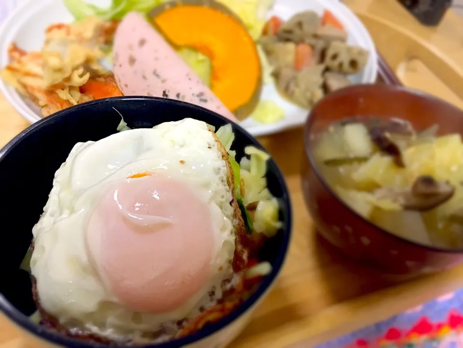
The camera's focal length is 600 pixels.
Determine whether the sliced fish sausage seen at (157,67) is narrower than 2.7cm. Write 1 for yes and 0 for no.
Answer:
0
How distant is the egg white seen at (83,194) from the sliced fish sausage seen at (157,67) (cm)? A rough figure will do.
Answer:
11cm.
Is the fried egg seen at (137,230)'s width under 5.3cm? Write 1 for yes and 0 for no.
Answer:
0
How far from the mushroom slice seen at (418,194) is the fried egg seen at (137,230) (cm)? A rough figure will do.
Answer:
18cm.
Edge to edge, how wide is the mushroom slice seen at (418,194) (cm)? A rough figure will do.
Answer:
2cm.
